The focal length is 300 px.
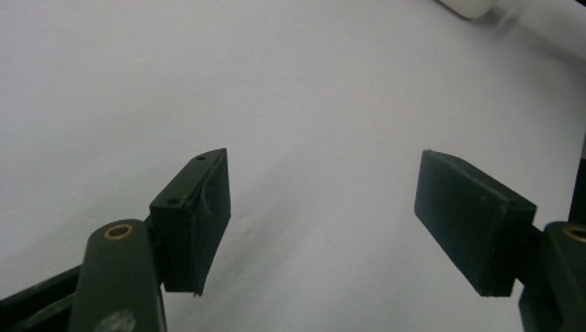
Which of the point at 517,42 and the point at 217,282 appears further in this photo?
the point at 517,42

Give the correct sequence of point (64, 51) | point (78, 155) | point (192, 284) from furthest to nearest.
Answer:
point (64, 51) > point (78, 155) > point (192, 284)

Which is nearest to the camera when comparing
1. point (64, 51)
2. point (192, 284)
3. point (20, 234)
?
point (192, 284)

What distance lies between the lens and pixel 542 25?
0.353 m

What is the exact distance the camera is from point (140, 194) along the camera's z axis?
0.478 feet

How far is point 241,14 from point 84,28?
105 millimetres

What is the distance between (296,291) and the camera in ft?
0.466

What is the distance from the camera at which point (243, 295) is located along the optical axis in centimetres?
13.5

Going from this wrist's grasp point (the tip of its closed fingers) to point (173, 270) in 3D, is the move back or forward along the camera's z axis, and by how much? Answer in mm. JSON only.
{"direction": "back", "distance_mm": 38}

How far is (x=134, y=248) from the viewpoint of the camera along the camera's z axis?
0.207ft

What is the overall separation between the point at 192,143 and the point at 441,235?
13.0 cm

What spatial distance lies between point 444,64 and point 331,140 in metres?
0.153

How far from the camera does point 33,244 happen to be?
12.5 cm

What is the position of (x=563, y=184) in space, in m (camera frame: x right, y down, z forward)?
(0.207, 0.014, 0.228)

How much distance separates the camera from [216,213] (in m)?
0.090

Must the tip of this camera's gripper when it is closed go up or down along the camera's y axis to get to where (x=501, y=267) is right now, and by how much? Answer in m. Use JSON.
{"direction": "down", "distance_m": 0.023}

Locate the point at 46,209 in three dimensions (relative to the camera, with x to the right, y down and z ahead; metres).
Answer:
(-0.110, 0.019, 0.132)

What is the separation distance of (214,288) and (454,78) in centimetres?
25.3

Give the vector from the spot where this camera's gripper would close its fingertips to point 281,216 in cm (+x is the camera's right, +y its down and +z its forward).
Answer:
(-1.6, 2.4, 4.7)

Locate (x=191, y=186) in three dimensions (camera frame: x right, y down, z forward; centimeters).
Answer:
(-2.6, 0.5, 7.8)

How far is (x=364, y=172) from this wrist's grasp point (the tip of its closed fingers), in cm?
8.2

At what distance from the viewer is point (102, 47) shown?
0.599 feet

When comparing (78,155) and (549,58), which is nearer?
(78,155)

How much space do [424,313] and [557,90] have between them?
0.927 feet

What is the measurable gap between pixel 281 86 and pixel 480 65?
0.669ft

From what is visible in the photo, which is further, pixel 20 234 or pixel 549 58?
pixel 549 58

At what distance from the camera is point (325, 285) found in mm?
146
